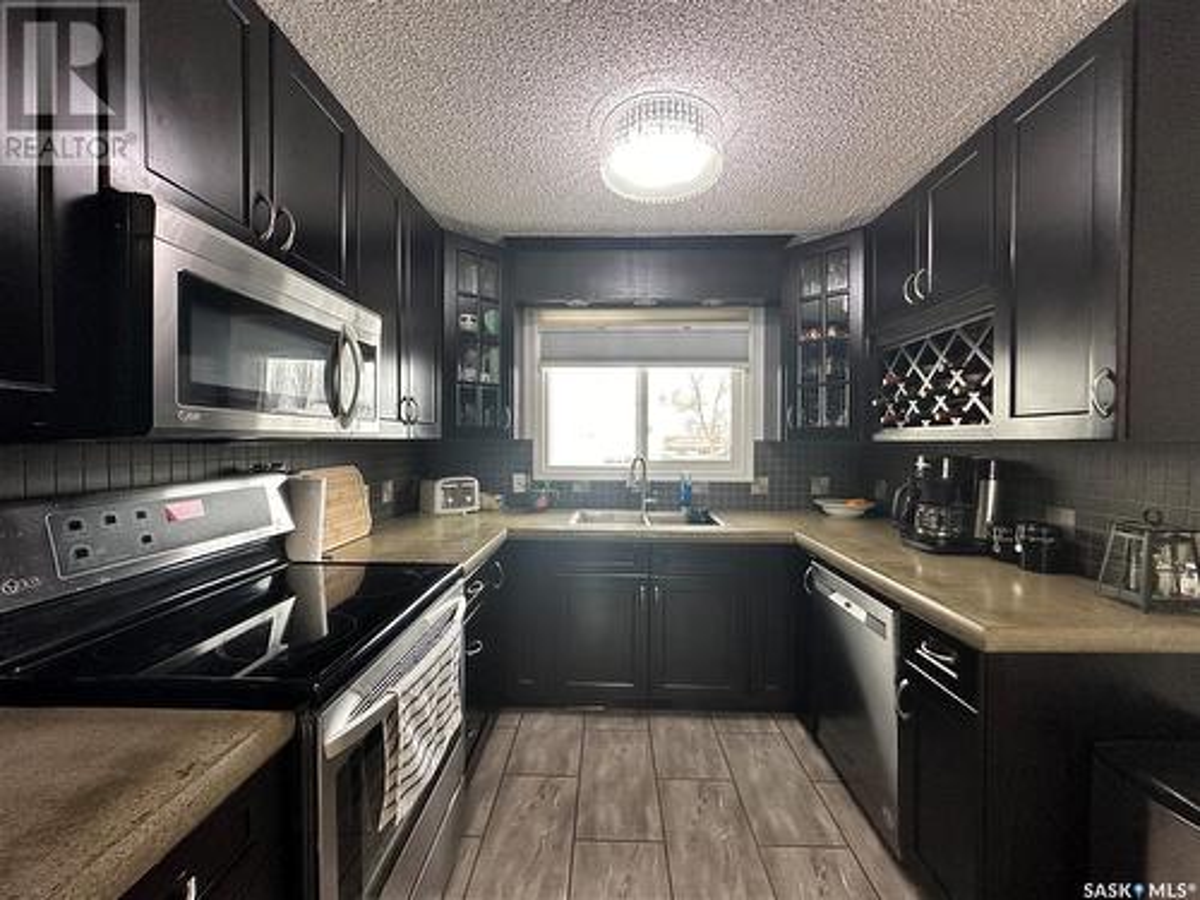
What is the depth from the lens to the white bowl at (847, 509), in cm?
284.3
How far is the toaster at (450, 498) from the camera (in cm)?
293.2
